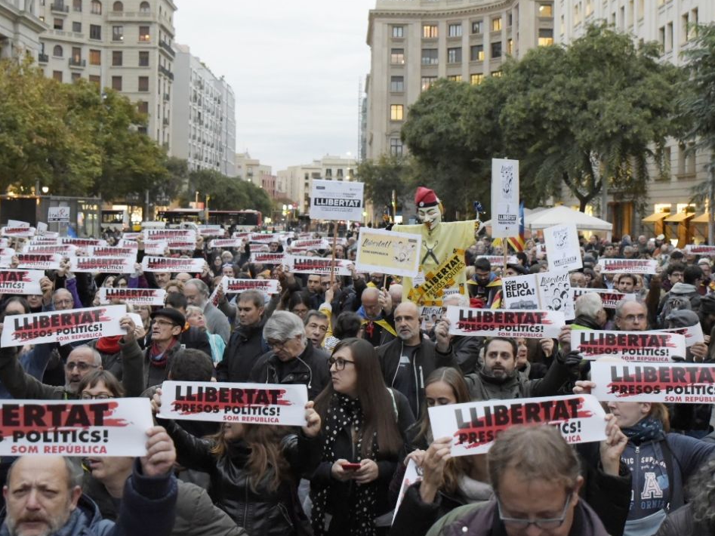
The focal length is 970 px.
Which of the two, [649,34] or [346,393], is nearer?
[346,393]

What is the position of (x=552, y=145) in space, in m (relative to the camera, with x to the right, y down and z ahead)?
(9.07, -5.71, 44.80)

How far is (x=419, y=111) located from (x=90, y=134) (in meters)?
20.2

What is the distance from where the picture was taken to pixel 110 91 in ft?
223

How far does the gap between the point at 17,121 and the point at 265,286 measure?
3466cm

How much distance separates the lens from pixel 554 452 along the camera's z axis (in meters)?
2.91

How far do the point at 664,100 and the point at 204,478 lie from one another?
3926cm

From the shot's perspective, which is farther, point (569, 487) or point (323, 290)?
point (323, 290)

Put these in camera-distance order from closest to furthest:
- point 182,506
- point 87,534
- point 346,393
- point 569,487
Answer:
point 569,487 → point 87,534 → point 182,506 → point 346,393

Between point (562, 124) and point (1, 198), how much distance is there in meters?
33.3

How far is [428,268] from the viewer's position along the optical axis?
13.2 meters

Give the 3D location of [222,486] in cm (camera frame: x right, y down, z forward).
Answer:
(-68, 109, 492)

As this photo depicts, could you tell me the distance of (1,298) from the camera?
469 inches

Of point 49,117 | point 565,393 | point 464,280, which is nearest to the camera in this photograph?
point 565,393

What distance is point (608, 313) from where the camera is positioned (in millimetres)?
12044

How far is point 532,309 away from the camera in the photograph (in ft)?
26.8

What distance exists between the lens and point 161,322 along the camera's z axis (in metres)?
7.46

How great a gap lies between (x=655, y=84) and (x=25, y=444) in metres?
41.3

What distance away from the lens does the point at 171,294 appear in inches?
372

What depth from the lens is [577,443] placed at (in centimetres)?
425

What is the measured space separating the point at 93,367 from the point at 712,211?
30.0m

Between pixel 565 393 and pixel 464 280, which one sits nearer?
pixel 565 393

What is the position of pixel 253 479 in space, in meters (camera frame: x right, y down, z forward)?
(-0.51, 1.04, 4.83)
